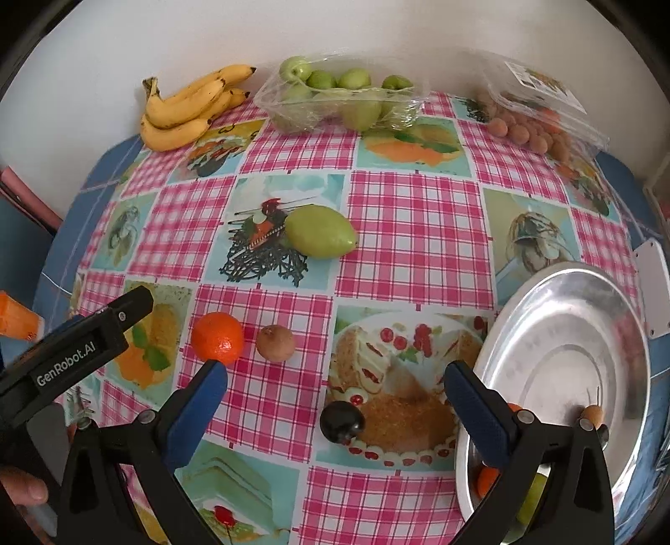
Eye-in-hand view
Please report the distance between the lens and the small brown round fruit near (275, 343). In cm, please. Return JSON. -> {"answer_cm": 16.1}
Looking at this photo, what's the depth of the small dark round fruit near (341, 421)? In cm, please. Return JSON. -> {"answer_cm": 14.1}
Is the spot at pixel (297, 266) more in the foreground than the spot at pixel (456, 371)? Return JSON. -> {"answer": false}
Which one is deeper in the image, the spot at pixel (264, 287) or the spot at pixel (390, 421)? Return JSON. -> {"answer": "spot at pixel (264, 287)"}
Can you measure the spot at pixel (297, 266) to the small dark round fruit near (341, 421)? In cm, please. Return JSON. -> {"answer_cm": 12.1}
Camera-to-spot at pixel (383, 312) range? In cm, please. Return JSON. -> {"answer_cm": 18.1}
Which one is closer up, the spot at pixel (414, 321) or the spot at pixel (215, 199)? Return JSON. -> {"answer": "spot at pixel (414, 321)"}
